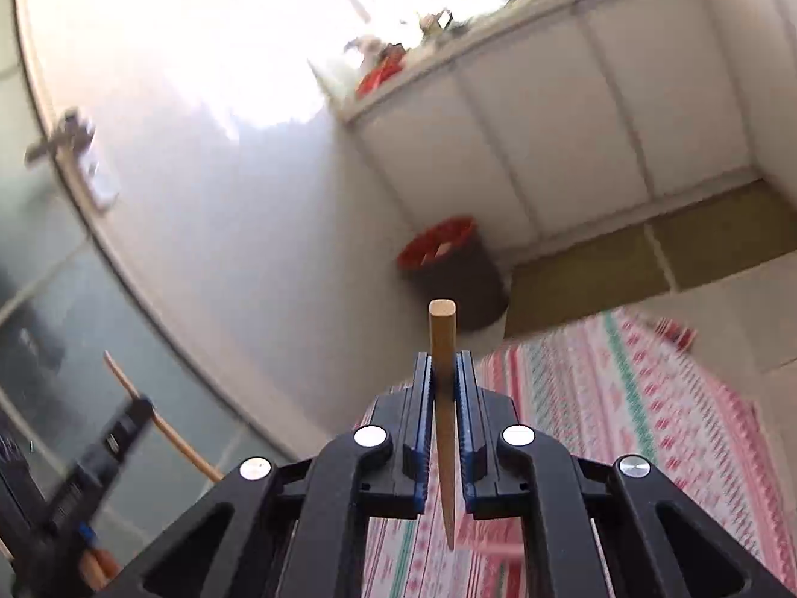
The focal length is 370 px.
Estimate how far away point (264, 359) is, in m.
0.656
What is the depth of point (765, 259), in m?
0.687
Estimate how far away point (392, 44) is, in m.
1.424
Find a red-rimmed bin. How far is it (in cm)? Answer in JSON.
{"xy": [446, 262], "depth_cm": 102.3}
